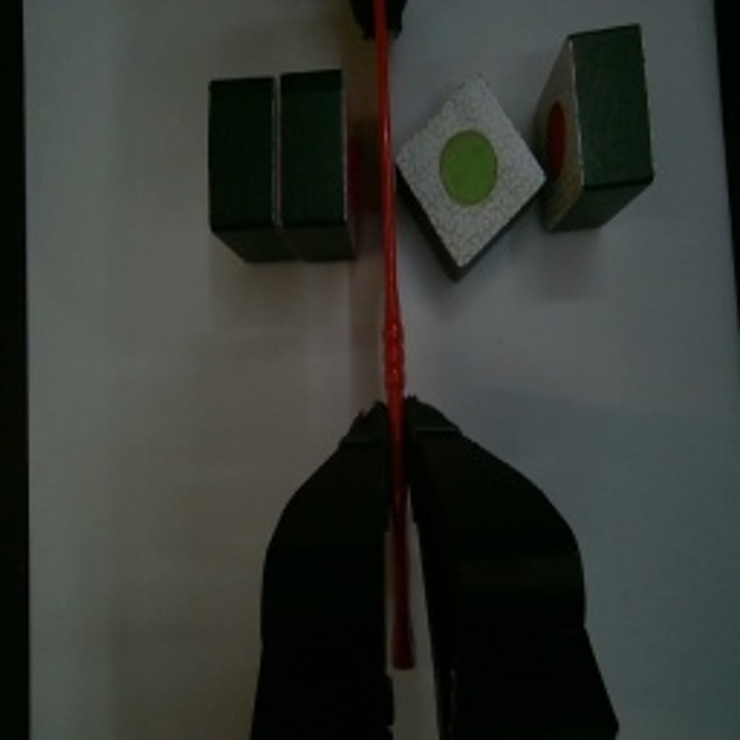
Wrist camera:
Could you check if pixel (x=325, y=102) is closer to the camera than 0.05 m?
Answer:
no
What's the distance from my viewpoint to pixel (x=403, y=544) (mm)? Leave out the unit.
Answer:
118
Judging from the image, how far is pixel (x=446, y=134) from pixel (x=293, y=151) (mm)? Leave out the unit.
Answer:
47
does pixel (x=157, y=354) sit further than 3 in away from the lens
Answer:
yes
